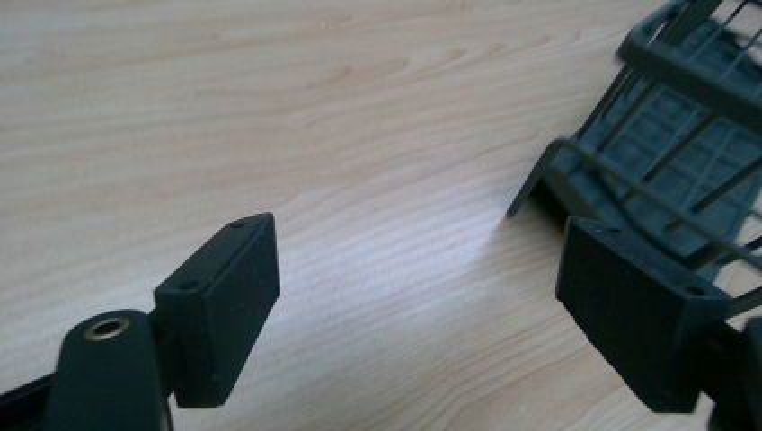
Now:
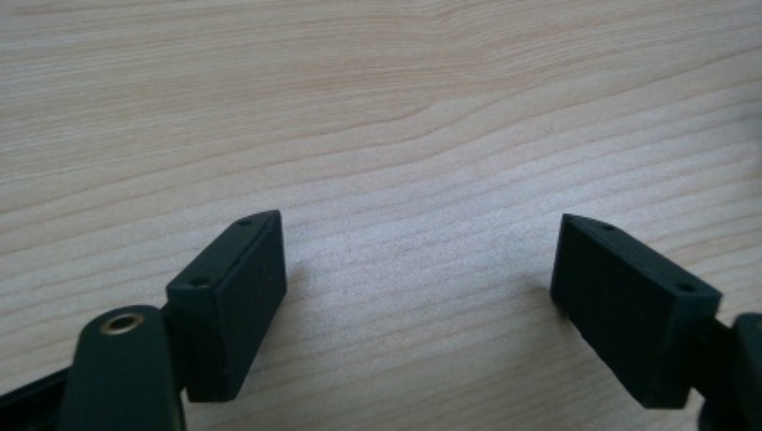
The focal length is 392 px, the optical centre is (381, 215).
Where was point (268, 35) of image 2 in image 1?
[176, 146]
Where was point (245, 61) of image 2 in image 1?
[158, 169]
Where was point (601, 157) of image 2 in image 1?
[407, 224]
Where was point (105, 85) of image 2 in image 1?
[42, 193]
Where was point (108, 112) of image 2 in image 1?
[48, 215]
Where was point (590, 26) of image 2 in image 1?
[408, 130]
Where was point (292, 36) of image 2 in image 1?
[194, 147]
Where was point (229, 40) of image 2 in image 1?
[144, 152]
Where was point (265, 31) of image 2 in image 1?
[173, 143]
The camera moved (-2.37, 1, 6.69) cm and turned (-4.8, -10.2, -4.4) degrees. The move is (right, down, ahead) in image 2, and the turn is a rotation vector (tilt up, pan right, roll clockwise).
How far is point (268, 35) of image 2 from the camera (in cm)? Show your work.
Match in image 1: (176, 146)
Lens distortion: small
Without the rotation = (176, 146) rotated by (4.8, 10.2, 4.4) degrees = (262, 105)
Disparity in y = 105 − 35 = 70 px
Pixels from centre = 105 − 215 = -110 px
Depth = (focal length × move down − pixels from centre × move ahead) / disparity = (392 × 1 − (-110) × 6.69) / 70 = (392 − (-735.9)) / 70 = 1127.9 / 70 = 16.1 cm
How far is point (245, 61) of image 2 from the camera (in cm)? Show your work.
Match in image 1: (158, 169)
Lens distortion: small
Without the rotation = (158, 169) rotated by (4.8, 10.2, 4.4) degrees = (245, 127)
Disparity in y = 127 − 61 = 66 px
Pixels from centre = 127 − 215 = -88 px
Depth = (focal length × move down − pixels from centre × move ahead) / disparity = (392 × 1 − (-88) × 6.69) / 66 = (392 − (-588.72)) / 66 = 980.72 / 66 = 14.9 cm
